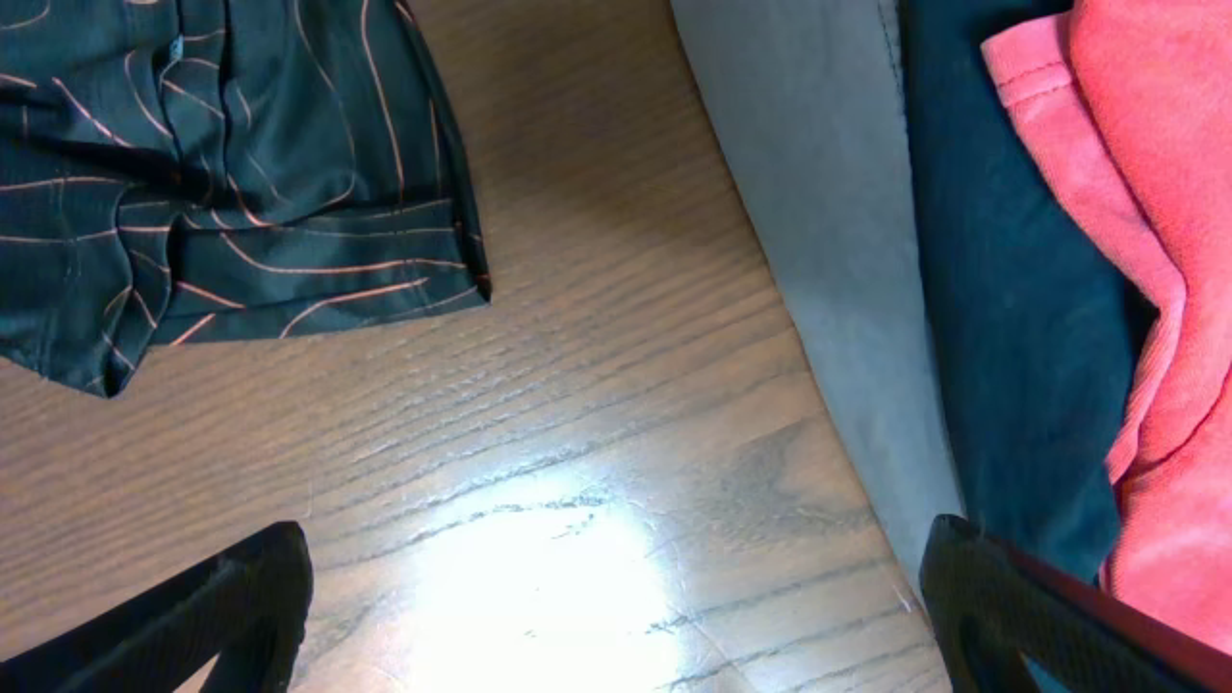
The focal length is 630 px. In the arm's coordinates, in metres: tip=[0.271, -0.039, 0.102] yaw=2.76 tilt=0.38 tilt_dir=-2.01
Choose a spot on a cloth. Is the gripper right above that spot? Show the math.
Cloth: pixel (237, 205)
Spot straight below the gripper: (603, 430)
Error right in the image ≈ -0.119 m
Error up in the image ≈ 0.073 m
Image right, in the arm's axes = (cos(yaw), sin(yaw)) = (cos(2.76), sin(2.76)) = (-0.928, 0.372)
Image up, in the arm's axes = (-sin(yaw), cos(yaw)) = (-0.372, -0.928)
Move = error right × image right + error up × image up = -0.119 × (-0.928, 0.372) + 0.073 × (-0.372, -0.928) = (0.083, -0.112) m
Goal = tip + move = (0.271, -0.039) + (0.083, -0.112) = (0.354, -0.151) m
Distance to move = √(0.083² + (-0.112)²) = 0.139 m
Lined up (within 0.02 m)? 0.139 ≥ 0.02, so no
